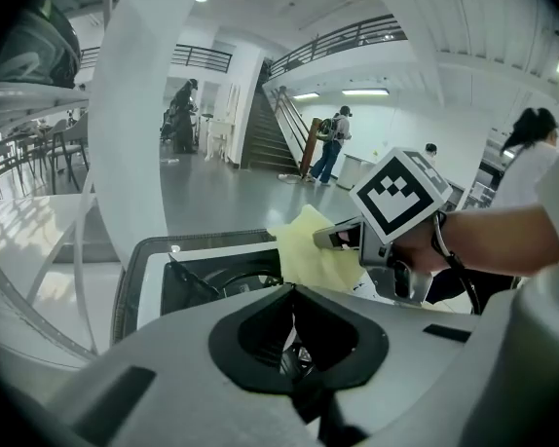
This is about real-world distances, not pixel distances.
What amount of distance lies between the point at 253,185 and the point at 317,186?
4.410 feet

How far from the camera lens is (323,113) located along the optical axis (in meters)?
3.307

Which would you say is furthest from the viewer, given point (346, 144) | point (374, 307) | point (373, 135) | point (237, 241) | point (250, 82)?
point (346, 144)

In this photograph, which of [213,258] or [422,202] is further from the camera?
[213,258]

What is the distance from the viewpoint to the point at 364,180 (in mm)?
125

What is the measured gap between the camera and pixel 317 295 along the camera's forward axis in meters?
0.088

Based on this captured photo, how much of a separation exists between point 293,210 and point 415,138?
2.901 meters

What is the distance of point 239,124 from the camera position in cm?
213.5

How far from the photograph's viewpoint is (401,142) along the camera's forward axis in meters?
2.152

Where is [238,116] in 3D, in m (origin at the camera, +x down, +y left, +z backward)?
(-1.850, 0.752, -2.156)

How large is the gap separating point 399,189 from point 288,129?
4.107 metres

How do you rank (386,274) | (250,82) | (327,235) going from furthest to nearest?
1. (250,82)
2. (327,235)
3. (386,274)

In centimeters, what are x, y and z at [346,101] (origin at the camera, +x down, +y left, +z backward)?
(-307.6, -164.9, -278.2)

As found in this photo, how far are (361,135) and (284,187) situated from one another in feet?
7.664

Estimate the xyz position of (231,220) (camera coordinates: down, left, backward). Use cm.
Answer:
(-2.6, 46.8, -140.0)

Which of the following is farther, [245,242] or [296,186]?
[296,186]

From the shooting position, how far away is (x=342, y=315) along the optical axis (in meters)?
0.065

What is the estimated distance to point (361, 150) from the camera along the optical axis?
2831mm

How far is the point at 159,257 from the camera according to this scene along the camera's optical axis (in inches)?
6.99

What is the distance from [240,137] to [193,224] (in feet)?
5.671

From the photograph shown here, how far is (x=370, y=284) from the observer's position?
21.3 centimetres

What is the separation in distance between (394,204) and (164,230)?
3.208 feet
